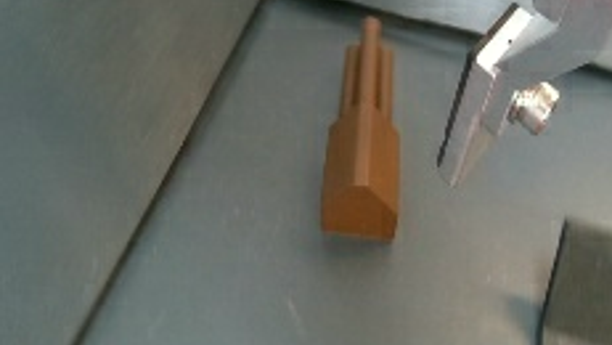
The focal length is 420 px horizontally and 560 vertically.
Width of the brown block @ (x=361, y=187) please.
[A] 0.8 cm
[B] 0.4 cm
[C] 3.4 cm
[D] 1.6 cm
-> [C] 3.4 cm
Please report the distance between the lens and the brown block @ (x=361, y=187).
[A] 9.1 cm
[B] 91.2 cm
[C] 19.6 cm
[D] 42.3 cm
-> [C] 19.6 cm
